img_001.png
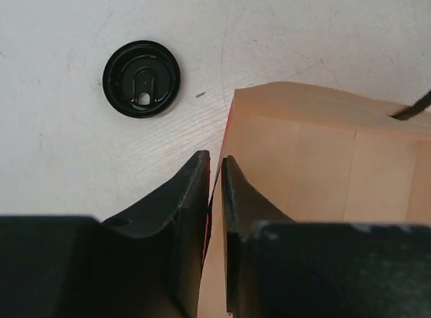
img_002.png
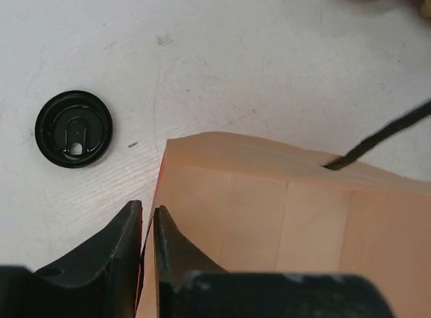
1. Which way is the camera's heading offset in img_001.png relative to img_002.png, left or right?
Left
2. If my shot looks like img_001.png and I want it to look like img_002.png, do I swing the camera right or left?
Right
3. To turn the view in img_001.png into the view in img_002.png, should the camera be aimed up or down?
Up
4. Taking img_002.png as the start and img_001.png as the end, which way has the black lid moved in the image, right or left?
Right
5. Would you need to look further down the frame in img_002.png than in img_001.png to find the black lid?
Yes
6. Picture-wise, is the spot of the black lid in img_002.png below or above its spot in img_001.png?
Below
